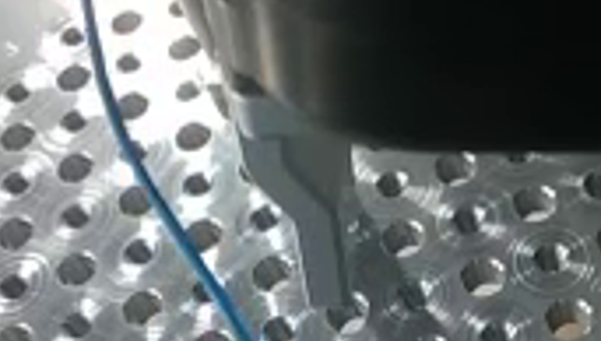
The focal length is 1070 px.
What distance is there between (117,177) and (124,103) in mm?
22

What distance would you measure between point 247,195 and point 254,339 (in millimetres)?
36

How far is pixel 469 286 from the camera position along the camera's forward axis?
0.696 feet

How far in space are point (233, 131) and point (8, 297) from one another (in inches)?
2.38

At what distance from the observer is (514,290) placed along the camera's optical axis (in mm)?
205

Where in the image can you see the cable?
(219, 297)

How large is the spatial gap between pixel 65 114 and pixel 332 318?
0.305ft

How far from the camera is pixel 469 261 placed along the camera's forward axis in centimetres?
21.2

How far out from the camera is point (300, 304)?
22.0 centimetres

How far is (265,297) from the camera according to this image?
0.22 metres

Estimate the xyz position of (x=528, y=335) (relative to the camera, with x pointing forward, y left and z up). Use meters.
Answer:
(0.199, -0.043, -0.031)

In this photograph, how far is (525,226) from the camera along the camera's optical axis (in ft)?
0.70

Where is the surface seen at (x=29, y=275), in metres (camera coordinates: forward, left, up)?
(0.244, 0.058, -0.023)

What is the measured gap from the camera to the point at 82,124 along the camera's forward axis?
10.52 inches

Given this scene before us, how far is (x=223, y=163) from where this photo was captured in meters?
0.25
